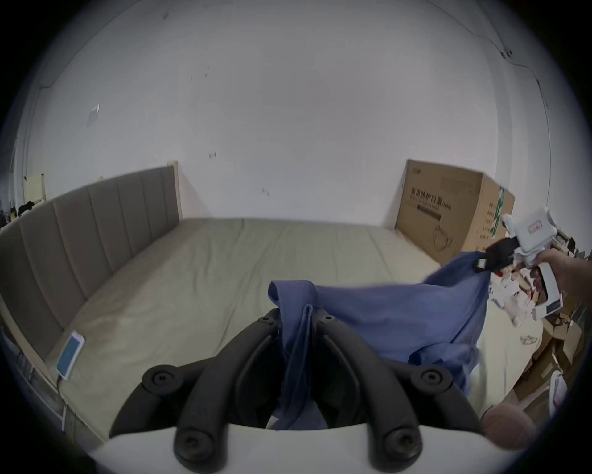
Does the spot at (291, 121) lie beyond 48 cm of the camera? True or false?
true
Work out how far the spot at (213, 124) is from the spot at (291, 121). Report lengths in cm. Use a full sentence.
The distance from the spot at (213, 124) to the spot at (291, 121) is 46.6 cm.
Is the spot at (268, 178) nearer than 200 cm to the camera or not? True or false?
true
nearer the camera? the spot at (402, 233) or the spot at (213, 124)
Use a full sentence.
Of the spot at (402, 233) and the spot at (213, 124), the camera is closer to the spot at (213, 124).
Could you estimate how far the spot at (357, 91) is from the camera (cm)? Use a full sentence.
The camera sees the spot at (357, 91) at a depth of 77.9 cm.
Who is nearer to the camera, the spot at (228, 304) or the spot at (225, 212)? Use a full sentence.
Of the spot at (228, 304) and the spot at (225, 212), the shallower in depth is the spot at (228, 304).
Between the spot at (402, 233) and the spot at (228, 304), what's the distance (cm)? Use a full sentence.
The spot at (228, 304) lies at a distance from the spot at (402, 233) of about 111.6 cm.
